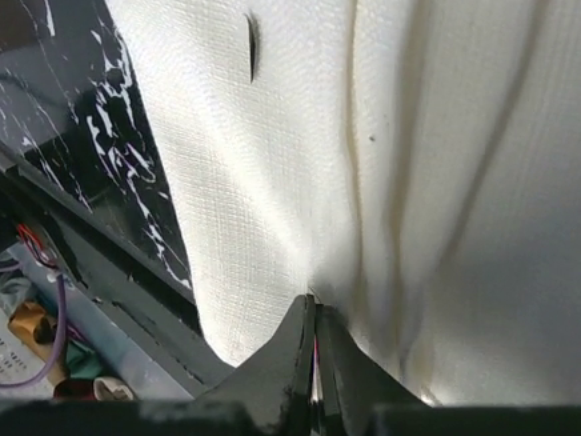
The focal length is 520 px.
Where does the cloth at column 479, row 147 sit, left or right, with respect to the gripper?
right
